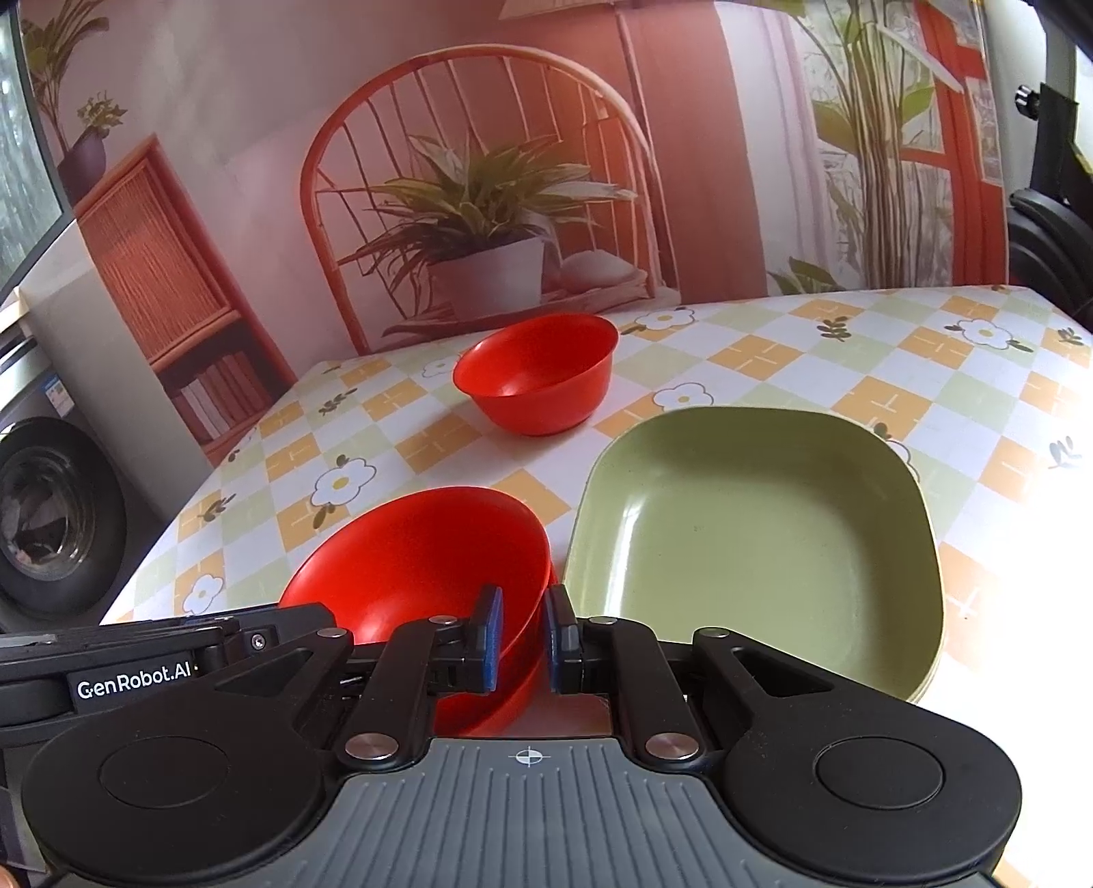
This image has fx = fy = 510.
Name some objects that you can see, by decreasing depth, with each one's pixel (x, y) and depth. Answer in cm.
1. red bowl: [546, 375], 39.7 cm
2. red bowl: [425, 554], 21.3 cm
3. green square plate: [804, 535], 20.3 cm

